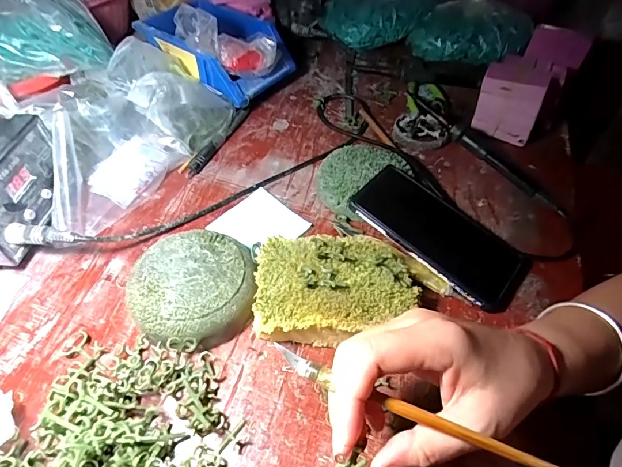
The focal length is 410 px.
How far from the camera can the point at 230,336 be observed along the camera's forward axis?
0.331 m

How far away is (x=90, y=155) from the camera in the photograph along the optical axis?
17.19 inches

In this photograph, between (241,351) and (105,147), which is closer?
(241,351)

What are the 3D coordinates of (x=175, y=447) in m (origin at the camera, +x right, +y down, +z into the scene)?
(-0.094, 0.149, 0.284)

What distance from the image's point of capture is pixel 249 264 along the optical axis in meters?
0.348

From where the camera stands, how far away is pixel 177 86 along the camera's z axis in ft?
1.457

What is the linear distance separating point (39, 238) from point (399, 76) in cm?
50.4

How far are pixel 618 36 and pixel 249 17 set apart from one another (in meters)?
0.916

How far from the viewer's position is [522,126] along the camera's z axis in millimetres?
498

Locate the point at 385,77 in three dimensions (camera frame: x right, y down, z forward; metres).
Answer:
(0.111, -0.233, 0.610)

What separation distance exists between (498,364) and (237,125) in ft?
1.352

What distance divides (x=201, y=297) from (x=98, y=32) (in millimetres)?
395

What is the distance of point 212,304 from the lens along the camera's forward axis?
317mm

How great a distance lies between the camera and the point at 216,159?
1.599ft

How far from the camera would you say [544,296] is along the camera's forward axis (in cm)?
37.6

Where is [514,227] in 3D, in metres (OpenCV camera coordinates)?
(0.214, -0.006, 0.429)

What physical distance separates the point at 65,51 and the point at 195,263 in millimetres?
318

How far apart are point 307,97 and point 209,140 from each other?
0.170 meters

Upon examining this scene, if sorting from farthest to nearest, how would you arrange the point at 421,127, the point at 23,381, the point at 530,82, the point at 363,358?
1. the point at 421,127
2. the point at 530,82
3. the point at 23,381
4. the point at 363,358

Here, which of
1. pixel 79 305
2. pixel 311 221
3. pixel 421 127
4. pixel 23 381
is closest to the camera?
pixel 23 381

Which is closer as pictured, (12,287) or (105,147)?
(12,287)

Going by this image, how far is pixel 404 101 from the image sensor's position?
1.896 ft

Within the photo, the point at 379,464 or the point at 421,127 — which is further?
the point at 421,127
